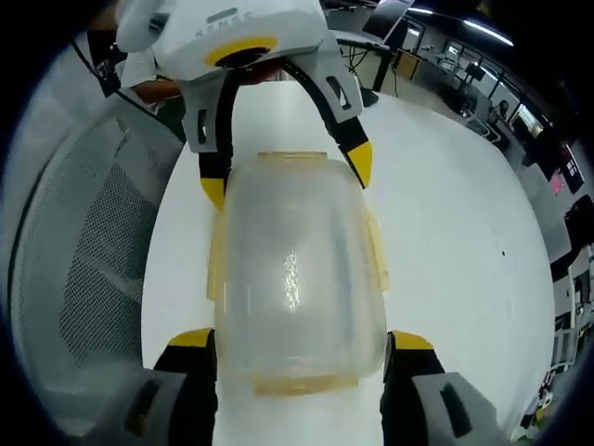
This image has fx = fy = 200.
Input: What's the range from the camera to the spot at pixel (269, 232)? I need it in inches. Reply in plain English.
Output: The distance between the lens and the spot at pixel (269, 232) is 5.9 inches.
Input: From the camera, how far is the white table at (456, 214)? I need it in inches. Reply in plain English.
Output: The white table at (456, 214) appears at a camera distance of 9.8 inches.
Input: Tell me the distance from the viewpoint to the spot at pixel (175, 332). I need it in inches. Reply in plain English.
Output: In camera coordinates, the spot at pixel (175, 332) has a depth of 6.2 inches.
